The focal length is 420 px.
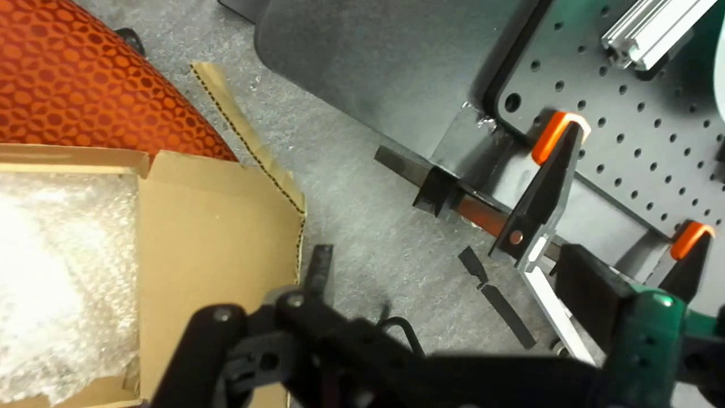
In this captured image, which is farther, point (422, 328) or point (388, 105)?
point (422, 328)

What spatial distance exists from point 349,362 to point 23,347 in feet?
1.50

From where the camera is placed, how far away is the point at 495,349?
4.780 feet

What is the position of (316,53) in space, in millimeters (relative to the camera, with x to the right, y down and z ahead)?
(-25, -79, 218)

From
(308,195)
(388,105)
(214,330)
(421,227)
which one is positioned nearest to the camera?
(214,330)

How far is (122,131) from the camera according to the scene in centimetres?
46.8

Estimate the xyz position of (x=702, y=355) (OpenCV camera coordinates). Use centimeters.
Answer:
(9.1, 4.1, 11.2)

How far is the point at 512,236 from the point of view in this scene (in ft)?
0.91

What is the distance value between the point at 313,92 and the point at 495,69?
11.7 cm

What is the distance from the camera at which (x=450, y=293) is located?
1313 millimetres

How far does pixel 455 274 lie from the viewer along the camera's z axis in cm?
129.5

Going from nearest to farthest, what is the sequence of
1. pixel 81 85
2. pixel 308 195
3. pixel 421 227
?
pixel 81 85, pixel 308 195, pixel 421 227

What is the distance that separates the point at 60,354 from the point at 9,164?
0.19m

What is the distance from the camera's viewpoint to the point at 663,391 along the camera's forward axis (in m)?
0.08

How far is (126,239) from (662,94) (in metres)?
0.49

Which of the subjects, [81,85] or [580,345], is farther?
[580,345]

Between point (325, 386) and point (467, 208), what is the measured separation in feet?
0.84

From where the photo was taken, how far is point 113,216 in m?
0.42

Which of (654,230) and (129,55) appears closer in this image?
(654,230)

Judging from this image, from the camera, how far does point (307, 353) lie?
0.10 metres

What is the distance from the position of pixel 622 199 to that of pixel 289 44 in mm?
274

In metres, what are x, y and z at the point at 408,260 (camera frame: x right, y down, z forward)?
(0.128, 0.164, 1.216)

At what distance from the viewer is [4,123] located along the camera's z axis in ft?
1.37
